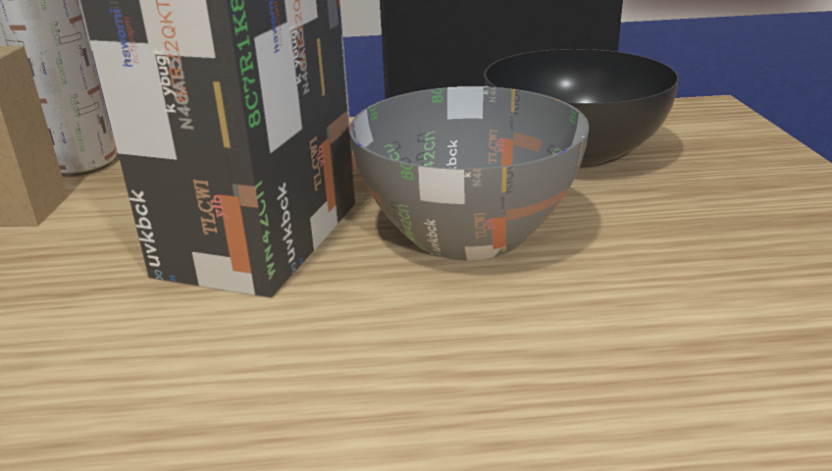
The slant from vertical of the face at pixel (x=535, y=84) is 23°.
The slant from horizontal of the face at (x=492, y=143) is 66°.
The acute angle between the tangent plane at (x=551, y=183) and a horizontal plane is 79°.
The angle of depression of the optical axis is 29°.
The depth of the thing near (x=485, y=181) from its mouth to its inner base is 6.8 centimetres.
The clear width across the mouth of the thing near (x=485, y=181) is 13.1 centimetres.
